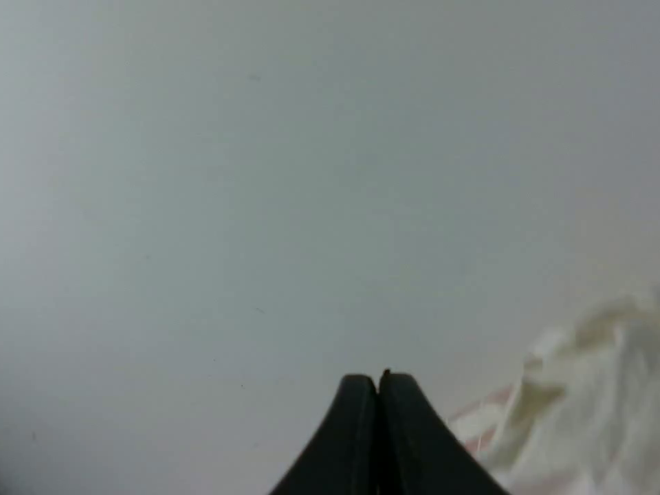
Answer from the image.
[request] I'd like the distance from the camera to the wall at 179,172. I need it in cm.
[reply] It's 57.8 cm away.
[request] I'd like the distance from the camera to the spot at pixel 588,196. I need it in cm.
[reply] It's 55.4 cm away.
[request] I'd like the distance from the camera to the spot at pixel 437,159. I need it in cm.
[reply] It's 55.1 cm away.
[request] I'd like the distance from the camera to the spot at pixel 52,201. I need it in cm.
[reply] It's 60.9 cm away.
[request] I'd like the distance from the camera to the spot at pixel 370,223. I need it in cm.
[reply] It's 59.3 cm away.
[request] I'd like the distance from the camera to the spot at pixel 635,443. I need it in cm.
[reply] It's 34.6 cm away.
